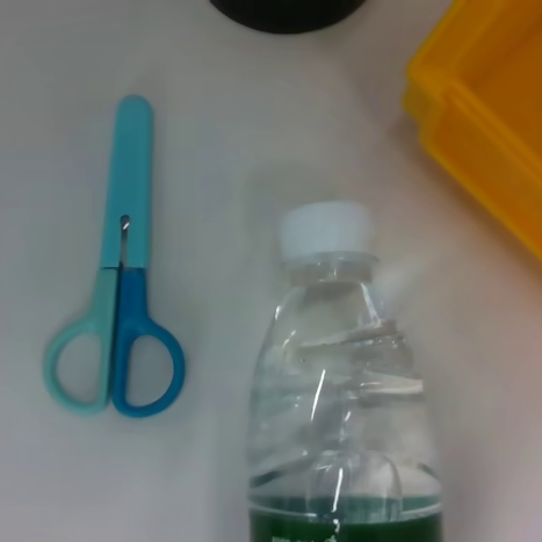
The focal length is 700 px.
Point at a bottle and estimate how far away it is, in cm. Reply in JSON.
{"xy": [345, 482], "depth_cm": 20.6}
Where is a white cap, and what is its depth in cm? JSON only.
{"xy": [313, 229], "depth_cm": 23.4}
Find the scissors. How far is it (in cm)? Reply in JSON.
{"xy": [117, 318], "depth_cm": 26.2}
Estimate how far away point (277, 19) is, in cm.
26.6
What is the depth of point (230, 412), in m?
0.257
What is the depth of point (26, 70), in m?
0.282
